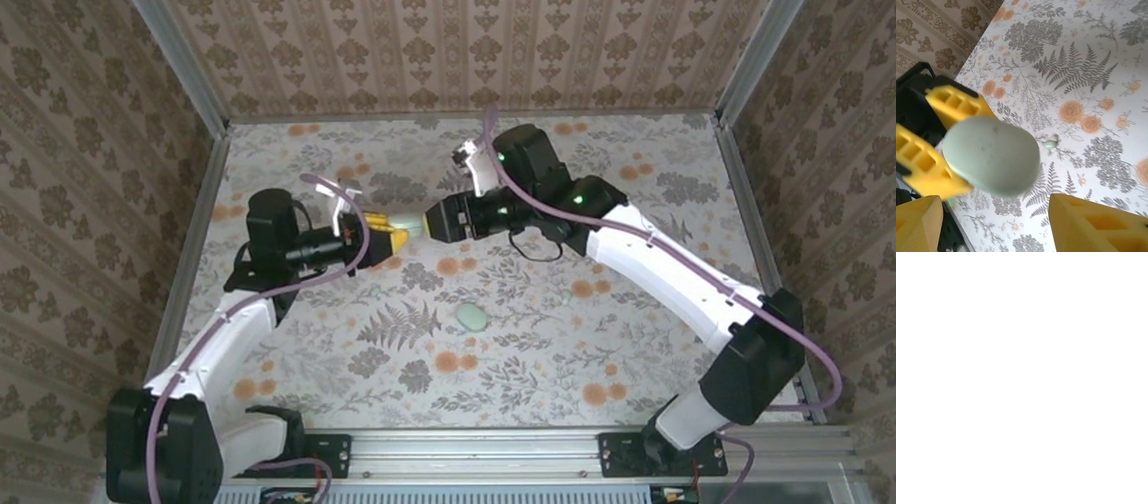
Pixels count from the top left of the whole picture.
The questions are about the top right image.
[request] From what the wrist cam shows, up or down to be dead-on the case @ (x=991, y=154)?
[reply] It has to go up to point at the case @ (x=991, y=154).
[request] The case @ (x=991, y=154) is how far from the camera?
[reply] Roughly 0.107 m.
